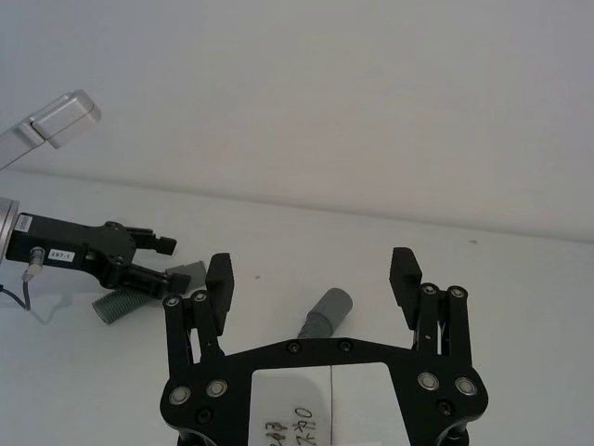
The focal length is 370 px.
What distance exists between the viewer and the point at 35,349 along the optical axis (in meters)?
0.301

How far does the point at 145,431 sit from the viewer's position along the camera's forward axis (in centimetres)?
25.2

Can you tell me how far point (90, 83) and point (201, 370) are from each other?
0.478 metres

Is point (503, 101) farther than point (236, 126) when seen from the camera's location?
No

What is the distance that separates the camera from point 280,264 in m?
0.403

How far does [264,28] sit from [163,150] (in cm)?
21.5

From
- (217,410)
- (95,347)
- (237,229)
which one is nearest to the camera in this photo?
(217,410)

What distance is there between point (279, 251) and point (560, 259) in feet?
1.089

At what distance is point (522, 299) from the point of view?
0.372 metres

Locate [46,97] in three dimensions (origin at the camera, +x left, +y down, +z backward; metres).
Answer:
(0.340, -0.170, -0.487)

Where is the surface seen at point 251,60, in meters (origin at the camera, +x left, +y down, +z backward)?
(0.053, -0.182, -0.409)

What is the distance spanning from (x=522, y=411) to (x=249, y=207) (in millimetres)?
362

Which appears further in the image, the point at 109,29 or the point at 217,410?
the point at 109,29

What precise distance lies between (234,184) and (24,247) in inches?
10.41

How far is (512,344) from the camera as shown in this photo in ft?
1.066

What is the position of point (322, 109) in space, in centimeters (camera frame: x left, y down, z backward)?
(-2.8, -13.2, -42.4)

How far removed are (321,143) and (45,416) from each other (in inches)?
14.49

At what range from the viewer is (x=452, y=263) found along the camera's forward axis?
41.5 cm

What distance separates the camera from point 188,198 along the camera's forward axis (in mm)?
507

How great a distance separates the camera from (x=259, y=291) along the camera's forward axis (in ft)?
1.207

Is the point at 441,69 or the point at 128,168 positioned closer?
the point at 441,69

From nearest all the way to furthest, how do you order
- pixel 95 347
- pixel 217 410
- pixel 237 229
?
pixel 217 410, pixel 95 347, pixel 237 229

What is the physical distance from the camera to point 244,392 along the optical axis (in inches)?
4.29
